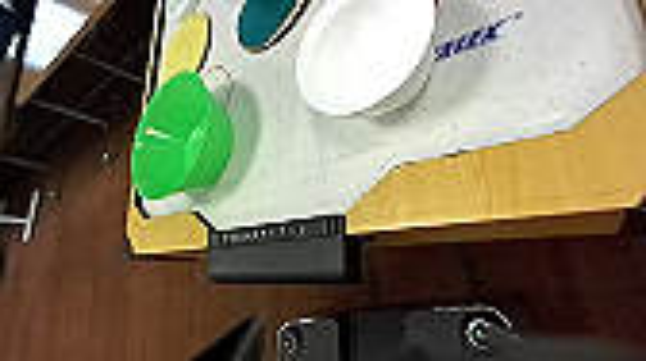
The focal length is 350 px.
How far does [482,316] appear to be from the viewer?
0.676 meters

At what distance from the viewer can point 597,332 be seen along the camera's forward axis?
79.9 cm

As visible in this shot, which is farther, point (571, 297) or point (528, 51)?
point (571, 297)

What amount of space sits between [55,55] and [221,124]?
1605 mm

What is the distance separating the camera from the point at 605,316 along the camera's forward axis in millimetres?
800

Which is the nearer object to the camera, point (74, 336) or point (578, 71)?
point (578, 71)

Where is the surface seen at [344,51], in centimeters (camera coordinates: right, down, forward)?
(2.5, -14.4, 38.8)

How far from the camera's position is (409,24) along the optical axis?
354 mm

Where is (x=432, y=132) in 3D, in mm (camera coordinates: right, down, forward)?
(108, -47, 339)

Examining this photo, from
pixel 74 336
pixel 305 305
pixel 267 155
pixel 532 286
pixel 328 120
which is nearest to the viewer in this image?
pixel 328 120

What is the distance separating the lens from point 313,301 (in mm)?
1316

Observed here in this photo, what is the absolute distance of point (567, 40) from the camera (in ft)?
0.926

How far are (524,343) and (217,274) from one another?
0.435 meters

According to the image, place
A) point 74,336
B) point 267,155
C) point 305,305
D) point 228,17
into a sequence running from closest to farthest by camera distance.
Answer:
point 267,155
point 228,17
point 305,305
point 74,336

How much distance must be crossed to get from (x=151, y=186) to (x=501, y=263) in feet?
2.914

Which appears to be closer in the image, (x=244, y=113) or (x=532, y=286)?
(x=244, y=113)

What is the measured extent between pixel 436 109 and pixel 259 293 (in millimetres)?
1352

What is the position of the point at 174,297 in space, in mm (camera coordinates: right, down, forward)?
(-817, 654, 1927)

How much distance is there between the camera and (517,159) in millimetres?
273

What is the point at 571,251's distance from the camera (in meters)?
0.863

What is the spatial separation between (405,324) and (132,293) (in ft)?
6.751

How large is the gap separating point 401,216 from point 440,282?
0.815 metres

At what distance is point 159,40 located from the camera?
0.807 meters
